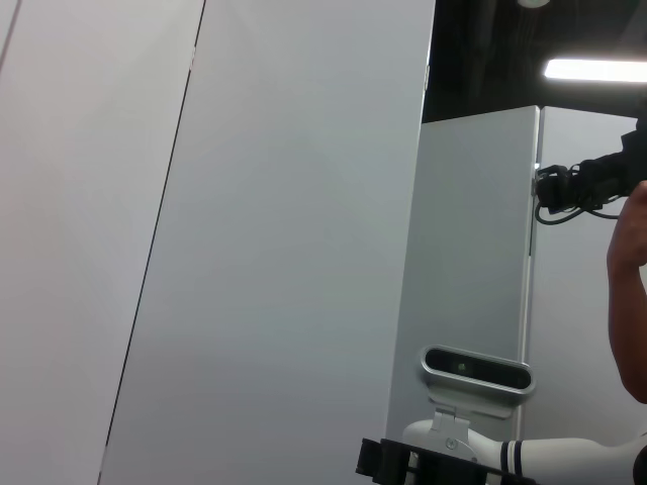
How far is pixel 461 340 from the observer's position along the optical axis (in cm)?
139.8

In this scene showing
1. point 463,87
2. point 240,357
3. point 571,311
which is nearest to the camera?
point 240,357

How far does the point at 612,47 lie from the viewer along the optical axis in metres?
4.369

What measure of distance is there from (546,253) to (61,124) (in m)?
1.060

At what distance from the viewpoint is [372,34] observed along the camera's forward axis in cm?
102.9

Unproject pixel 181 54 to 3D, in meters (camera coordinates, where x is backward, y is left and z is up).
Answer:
(-0.998, 0.218, 0.310)

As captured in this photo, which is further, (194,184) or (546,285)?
(546,285)

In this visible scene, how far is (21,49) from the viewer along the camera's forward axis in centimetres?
63.5

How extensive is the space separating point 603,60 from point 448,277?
10.028 ft

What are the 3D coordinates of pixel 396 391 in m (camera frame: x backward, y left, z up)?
(-1.432, -0.185, -0.338)

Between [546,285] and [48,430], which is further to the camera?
[546,285]

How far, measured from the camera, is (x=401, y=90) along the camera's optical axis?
100.0 cm

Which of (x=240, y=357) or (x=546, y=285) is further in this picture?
(x=546, y=285)

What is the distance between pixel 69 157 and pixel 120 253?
0.575 ft

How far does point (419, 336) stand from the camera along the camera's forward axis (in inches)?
57.36

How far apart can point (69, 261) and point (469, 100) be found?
16.111ft

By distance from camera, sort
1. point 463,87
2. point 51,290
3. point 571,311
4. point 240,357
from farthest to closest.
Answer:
point 463,87 → point 571,311 → point 240,357 → point 51,290

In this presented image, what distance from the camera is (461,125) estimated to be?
1626mm

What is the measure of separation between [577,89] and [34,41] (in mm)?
4994

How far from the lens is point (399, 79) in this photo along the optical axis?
100.6cm

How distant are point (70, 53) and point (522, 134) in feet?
3.662

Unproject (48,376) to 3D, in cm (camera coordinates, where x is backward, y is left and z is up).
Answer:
(-72.7, 31.4, -15.3)

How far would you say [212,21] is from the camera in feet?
3.480
